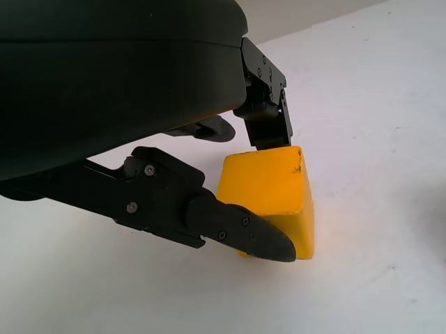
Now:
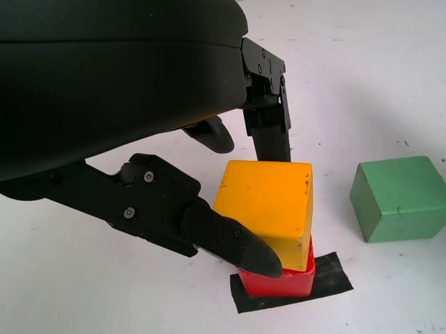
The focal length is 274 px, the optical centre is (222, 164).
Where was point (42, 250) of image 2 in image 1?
[148, 253]
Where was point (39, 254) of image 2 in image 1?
[144, 259]
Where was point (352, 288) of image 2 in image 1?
out of view
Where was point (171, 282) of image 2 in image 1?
[370, 283]
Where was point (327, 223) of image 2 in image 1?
out of view
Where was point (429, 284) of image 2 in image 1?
out of view
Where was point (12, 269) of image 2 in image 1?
[110, 280]
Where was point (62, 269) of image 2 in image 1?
[181, 276]
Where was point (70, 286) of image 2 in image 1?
[197, 299]
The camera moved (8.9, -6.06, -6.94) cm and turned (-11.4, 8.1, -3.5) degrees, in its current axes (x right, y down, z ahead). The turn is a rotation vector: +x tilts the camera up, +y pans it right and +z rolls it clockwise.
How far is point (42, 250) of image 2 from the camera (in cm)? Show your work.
In image 1: (148, 253)
Lens distortion: small
With the camera's turn undone = (148, 253) rotated by (11.4, -8.1, 3.5) degrees = (105, 193)
Parallax in x = 105 - 42 = 63 px
Pixels from centre = 105 - 222 = -117 px
Depth = (focal length · move right - pixels from centre · move ahead) / parallax = (274 · 8.9 - (-117) · (-6.94)) / 63 = (2438.6 - 811.98) / 63 = 1626.62 / 63 = 25.8 cm
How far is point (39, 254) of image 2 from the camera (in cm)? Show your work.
In image 1: (144, 259)
Lens distortion: small
With the camera's turn undone = (144, 259) rotated by (11.4, -8.1, 3.5) degrees = (101, 198)
Parallax in x = 101 - 39 = 62 px
Pixels from centre = 101 - 222 = -121 px
Depth = (focal length · move right - pixels from centre · move ahead) / parallax = (274 · 8.9 - (-121) · (-6.94)) / 62 = (2438.6 - 839.74) / 62 = 1598.86 / 62 = 25.8 cm
